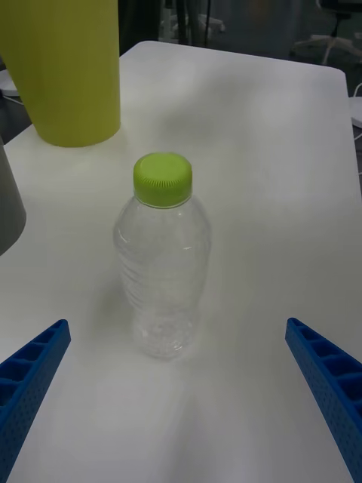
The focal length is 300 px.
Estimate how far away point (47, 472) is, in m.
0.230
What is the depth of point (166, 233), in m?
0.165
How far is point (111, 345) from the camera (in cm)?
29.6
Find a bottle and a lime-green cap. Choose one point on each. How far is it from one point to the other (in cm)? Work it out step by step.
Bottle: pixel (164, 244), depth ≈ 16.9 cm
Lime-green cap: pixel (157, 179), depth ≈ 14.6 cm
Offset in the image plane ≈ 3.2 cm
Depth offset = 16.9 − 14.6 = 2.3 cm
Distance = √(offset in the image plane² + depth offset²) = √(3.2² + 2.3²) = 3.9 cm
